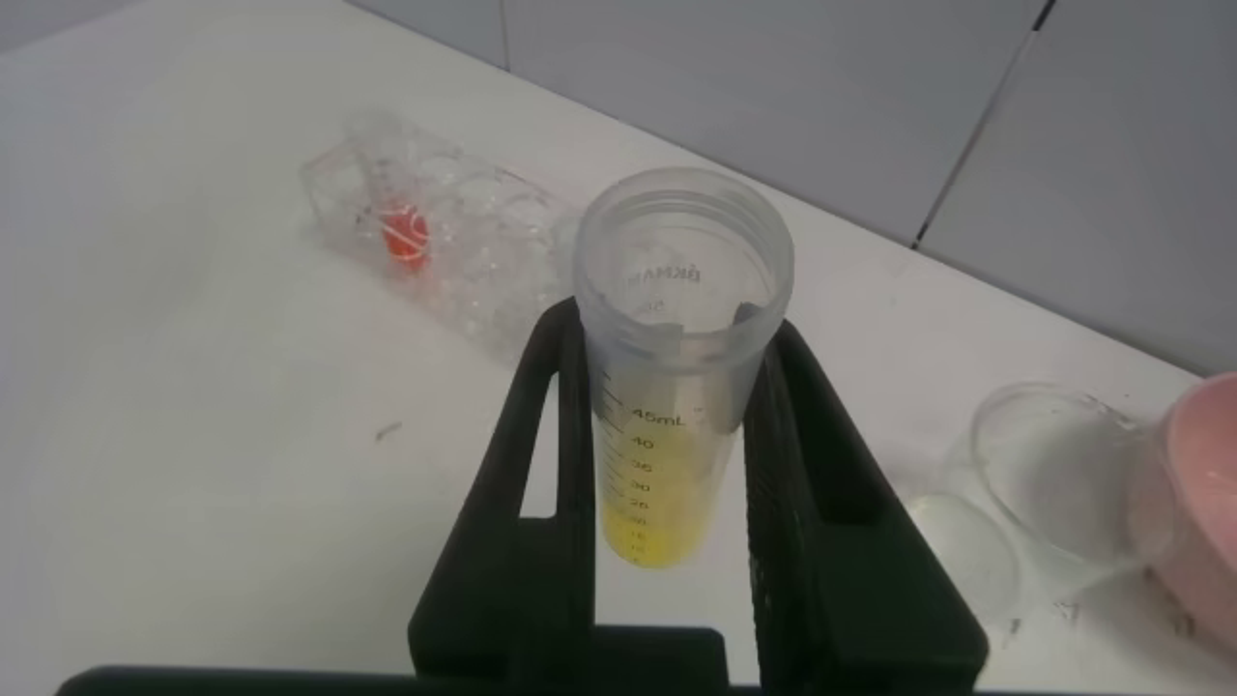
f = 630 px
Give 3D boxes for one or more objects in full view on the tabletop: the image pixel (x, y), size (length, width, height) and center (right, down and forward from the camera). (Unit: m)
1. clear plastic packaging: [478, 246], [0.261, 0.086, 0.118], [-0.148, -0.115, 0.419] m

